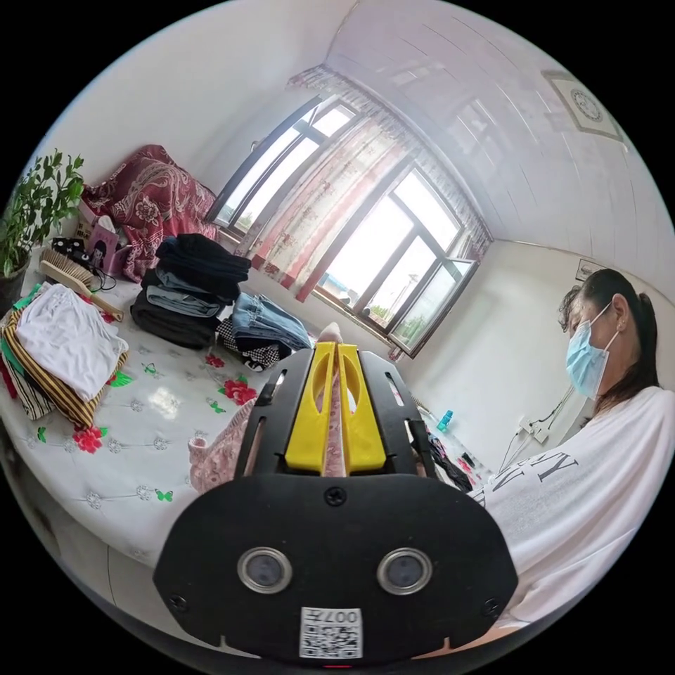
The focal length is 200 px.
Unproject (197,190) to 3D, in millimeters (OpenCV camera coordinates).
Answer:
(-1191, -1284, 1095)

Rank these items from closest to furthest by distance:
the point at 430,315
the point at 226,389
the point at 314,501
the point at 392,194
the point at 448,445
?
the point at 314,501
the point at 226,389
the point at 448,445
the point at 392,194
the point at 430,315

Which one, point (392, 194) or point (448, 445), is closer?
point (448, 445)

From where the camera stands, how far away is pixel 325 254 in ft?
7.414

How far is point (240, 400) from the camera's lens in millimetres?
775

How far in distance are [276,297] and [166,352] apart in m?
1.691

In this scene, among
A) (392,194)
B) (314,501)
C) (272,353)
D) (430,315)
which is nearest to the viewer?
(314,501)

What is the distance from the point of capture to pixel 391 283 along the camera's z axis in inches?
120.08

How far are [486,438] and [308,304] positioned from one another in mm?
2807

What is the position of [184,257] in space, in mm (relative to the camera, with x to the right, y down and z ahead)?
(-681, -376, 665)

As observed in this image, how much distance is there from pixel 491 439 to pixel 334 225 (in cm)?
323.5

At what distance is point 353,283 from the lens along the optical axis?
2.856 m

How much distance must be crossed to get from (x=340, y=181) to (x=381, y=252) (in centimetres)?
119.1

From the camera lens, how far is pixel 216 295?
2.818 feet

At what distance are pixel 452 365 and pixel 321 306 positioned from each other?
2065 millimetres

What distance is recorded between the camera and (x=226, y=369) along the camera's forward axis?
882 millimetres

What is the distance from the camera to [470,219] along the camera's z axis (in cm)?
244.2

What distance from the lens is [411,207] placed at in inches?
100.89

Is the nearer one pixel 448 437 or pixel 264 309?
pixel 264 309

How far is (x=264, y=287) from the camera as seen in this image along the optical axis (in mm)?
2175

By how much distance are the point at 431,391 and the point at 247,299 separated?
2787mm

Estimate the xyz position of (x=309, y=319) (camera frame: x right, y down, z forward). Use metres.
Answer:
(-0.383, -0.304, 2.510)
